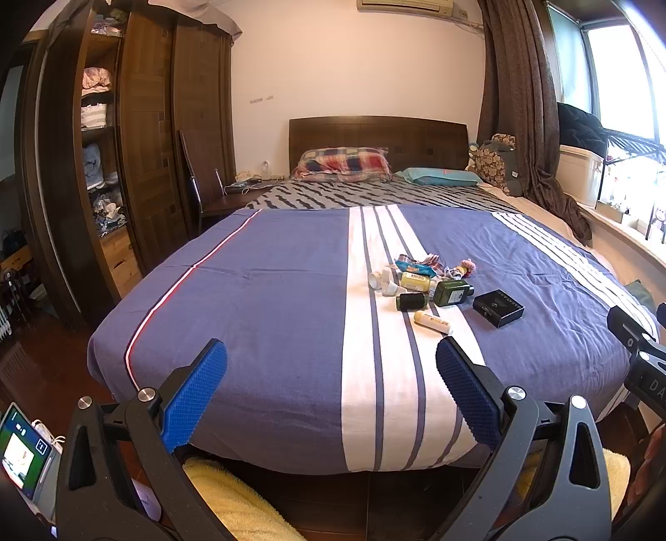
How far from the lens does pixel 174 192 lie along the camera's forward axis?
1391mm

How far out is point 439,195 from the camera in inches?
50.33

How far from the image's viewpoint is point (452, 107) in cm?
167.0

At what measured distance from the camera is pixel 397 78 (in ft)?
5.329

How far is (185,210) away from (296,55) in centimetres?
157.0

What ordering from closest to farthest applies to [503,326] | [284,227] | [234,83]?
[503,326] → [284,227] → [234,83]

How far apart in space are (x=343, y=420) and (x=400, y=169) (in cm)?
194.9

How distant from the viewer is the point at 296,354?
1.132 ft

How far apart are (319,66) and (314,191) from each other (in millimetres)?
1243

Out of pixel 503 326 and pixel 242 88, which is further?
pixel 242 88

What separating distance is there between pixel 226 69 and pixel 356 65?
1.138 meters

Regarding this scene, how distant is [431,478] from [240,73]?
9.056 feet

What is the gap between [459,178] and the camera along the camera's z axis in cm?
153.4

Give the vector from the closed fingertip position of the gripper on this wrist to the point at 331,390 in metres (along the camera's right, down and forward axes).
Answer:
(-0.002, 0.118, 0.166)

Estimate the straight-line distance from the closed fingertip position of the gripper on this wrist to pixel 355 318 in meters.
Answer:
0.288

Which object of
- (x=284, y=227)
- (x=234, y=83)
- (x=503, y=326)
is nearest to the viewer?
(x=503, y=326)

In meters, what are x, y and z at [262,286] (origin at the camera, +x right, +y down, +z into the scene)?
(-0.147, 0.038, 0.511)

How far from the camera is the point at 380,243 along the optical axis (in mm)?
691

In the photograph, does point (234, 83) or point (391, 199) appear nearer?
point (391, 199)

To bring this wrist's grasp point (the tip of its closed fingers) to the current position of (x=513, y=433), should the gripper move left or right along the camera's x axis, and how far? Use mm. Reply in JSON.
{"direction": "right", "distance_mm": 49}

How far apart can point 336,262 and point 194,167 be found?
56.12 inches

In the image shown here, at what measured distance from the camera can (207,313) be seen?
43.0 centimetres

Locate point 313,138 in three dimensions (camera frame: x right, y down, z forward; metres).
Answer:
(-0.163, -1.036, 1.866)

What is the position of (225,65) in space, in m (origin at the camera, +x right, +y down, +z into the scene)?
(-0.954, -1.792, 1.575)

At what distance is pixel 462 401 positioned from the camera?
8.1 cm

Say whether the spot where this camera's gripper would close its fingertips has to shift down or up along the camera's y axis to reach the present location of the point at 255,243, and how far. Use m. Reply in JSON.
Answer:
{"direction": "up", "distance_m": 0.108}

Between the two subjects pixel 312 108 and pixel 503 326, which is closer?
pixel 503 326
